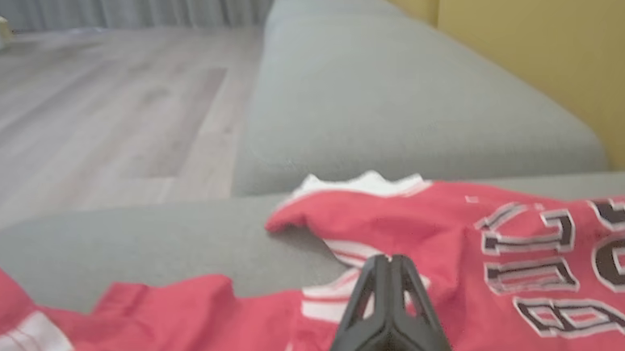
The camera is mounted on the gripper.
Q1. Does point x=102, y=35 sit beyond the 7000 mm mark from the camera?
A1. Nope

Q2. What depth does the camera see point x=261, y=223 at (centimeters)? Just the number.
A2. 33.9

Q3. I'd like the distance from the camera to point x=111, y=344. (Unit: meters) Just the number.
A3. 0.211

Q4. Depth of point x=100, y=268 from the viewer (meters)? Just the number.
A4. 0.305

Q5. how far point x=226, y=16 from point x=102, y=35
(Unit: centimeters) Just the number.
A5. 89.8

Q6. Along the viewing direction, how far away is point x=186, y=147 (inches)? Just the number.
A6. 55.6

